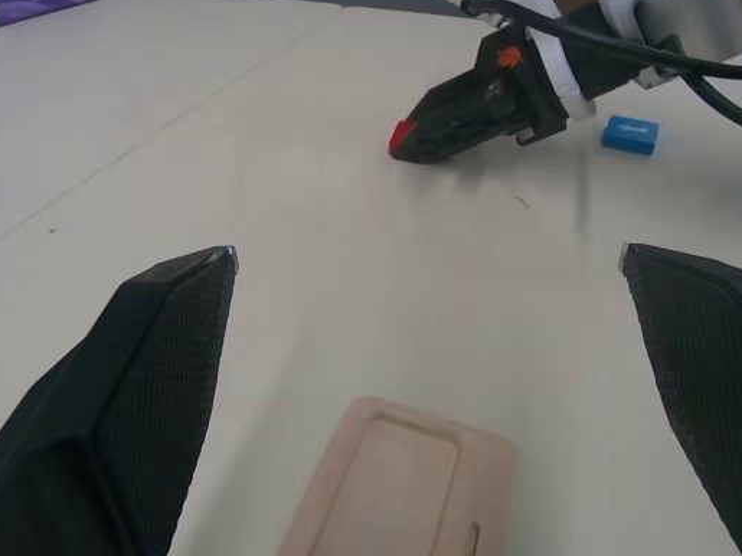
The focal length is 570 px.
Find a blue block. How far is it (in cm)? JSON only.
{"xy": [630, 134], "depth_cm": 35.5}
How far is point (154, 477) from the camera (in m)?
0.07
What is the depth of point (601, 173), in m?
0.34
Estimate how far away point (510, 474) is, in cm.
18.0
